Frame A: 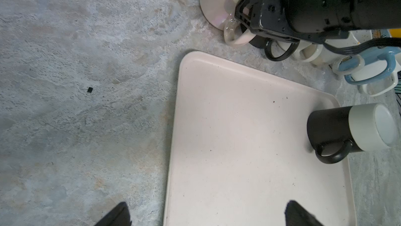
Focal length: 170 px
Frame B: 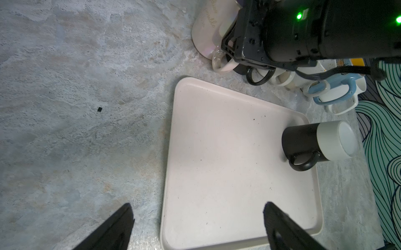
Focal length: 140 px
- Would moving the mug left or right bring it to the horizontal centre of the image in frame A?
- left
